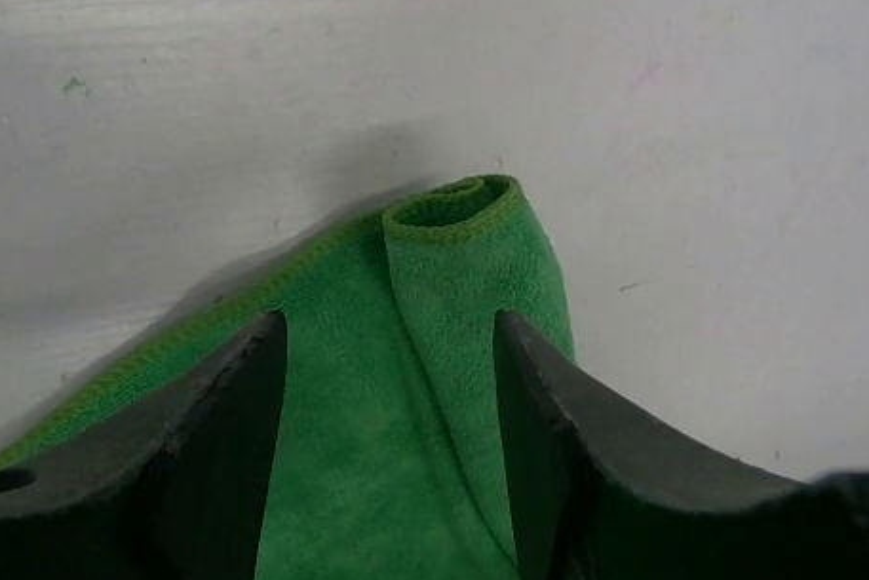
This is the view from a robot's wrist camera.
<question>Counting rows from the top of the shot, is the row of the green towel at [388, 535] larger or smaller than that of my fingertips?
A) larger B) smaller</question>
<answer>A</answer>
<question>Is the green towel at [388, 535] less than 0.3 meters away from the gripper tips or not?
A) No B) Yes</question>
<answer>B</answer>
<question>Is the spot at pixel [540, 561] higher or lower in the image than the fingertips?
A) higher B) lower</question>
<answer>B</answer>
